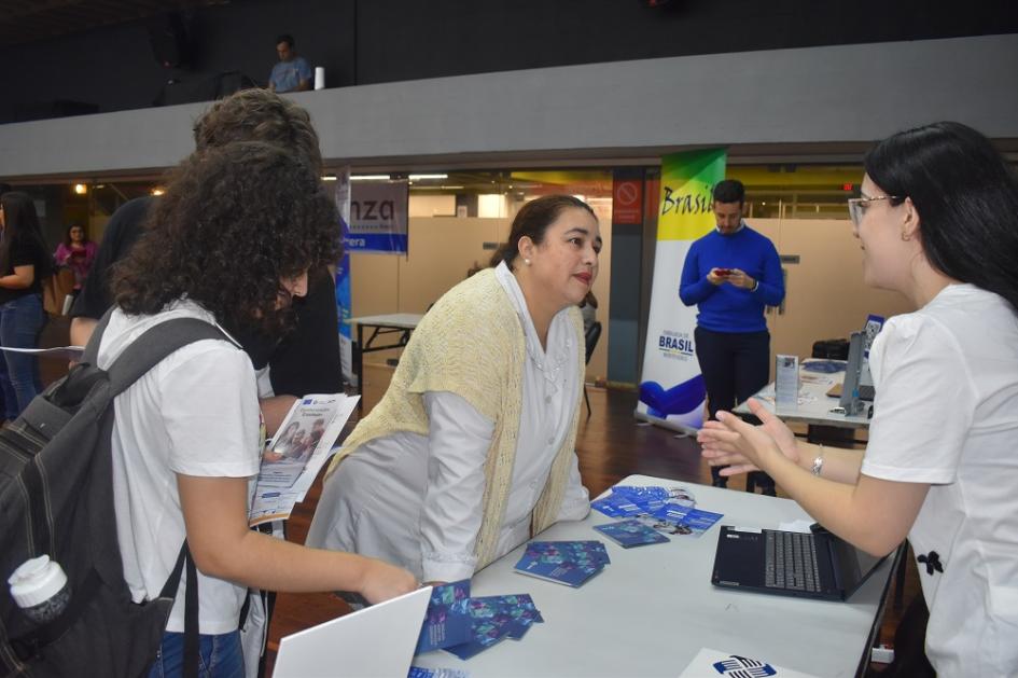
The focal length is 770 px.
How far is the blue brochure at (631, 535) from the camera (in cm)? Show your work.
Endpoints: (594, 527), (669, 541)
Actual size ≈ 17.9 cm
Size in pixels = √((669 − 594)² + (541 − 527)²) = 76 px
Depth = focal length × actual size ÷ size in pixels = 770 × 17.9 ÷ 76 = 181.4 cm
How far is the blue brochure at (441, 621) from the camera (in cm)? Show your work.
Endpoints: (444, 583), (444, 649)
Actual size ≈ 10.5 cm
Size in pixels = 649 − 583 = 66 px
Depth = focal length × actual size ÷ size in pixels = 770 × 10.5 ÷ 66 = 122.5 cm
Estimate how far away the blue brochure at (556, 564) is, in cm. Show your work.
Endpoints: (516, 563), (609, 563)
Actual size ≈ 19.4 cm
Size in pixels = 609 − 516 = 93 px
Depth = focal length × actual size ÷ size in pixels = 770 × 19.4 ÷ 93 = 160.6 cm
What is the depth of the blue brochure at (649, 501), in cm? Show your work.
Endpoints: (592, 501), (694, 501)
Actual size ≈ 27.2 cm
Size in pixels = 694 − 592 = 102 px
Depth = focal length × actual size ÷ size in pixels = 770 × 27.2 ÷ 102 = 205.3 cm
